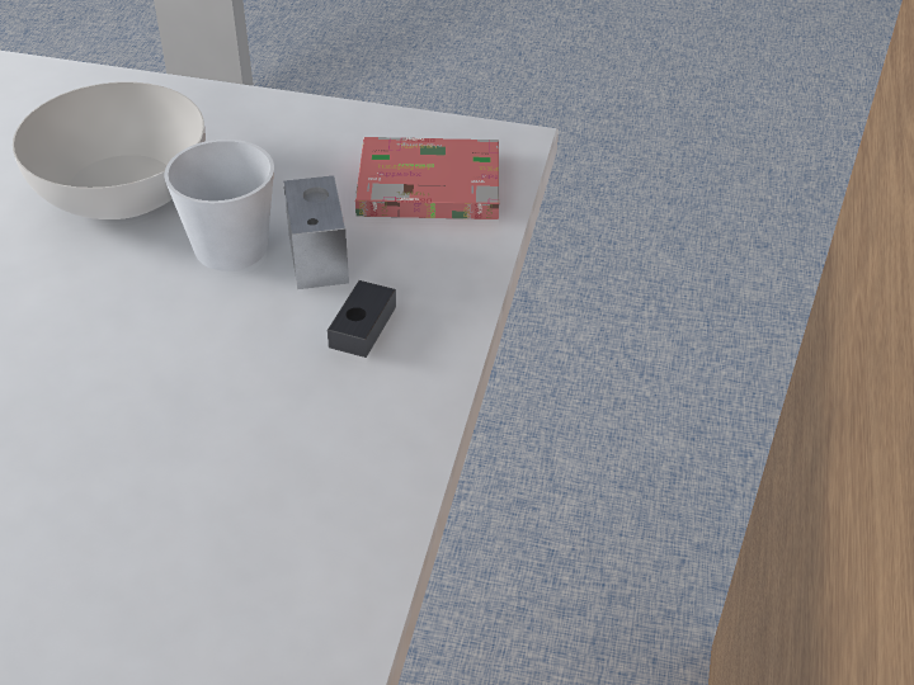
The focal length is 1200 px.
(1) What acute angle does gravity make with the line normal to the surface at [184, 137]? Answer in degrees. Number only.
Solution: 55
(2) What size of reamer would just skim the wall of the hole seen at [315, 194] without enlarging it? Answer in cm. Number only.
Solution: 2.1
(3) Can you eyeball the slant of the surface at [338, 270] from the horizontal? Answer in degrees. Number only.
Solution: 90
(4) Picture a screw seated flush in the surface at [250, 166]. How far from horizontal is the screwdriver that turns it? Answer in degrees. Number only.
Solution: 10
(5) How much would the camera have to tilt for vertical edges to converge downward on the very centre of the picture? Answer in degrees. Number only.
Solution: 46
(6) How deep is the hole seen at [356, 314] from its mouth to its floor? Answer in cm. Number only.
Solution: 0.7
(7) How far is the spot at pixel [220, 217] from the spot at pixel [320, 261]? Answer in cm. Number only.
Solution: 8.5
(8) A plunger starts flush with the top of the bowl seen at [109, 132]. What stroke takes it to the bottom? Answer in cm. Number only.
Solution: 5.6
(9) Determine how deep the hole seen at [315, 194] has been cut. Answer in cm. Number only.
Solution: 0.5
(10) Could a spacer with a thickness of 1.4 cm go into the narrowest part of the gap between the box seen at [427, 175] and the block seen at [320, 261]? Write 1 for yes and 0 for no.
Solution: 1
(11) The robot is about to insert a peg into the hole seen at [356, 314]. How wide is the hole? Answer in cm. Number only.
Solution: 1.6
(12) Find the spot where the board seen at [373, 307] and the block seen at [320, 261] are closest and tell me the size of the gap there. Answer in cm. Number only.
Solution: 2.0
